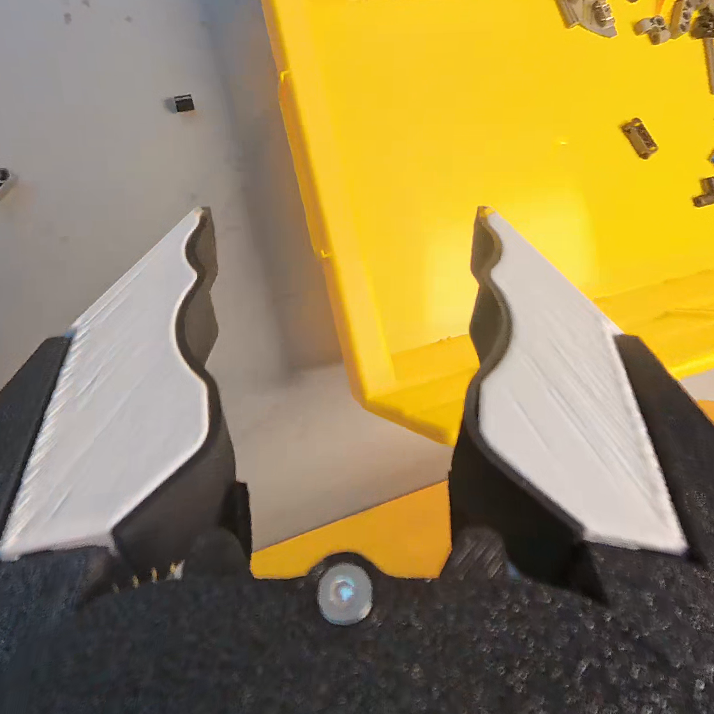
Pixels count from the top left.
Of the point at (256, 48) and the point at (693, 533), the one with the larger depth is the point at (256, 48).
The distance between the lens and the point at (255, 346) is 25.0 cm.
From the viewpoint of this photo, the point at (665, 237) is 28.7 cm away.
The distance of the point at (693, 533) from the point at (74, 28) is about 28.8 cm.
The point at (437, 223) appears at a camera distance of 25.8 cm.
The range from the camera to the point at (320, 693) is 5.1 cm.
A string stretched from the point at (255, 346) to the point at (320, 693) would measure 20.7 cm.
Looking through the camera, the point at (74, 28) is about 21.5 cm away.
